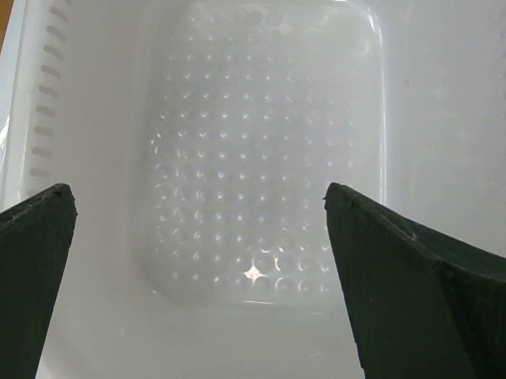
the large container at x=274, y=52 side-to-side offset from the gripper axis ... Right by 2.8 in.
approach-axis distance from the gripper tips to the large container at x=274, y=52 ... 9.0 in.
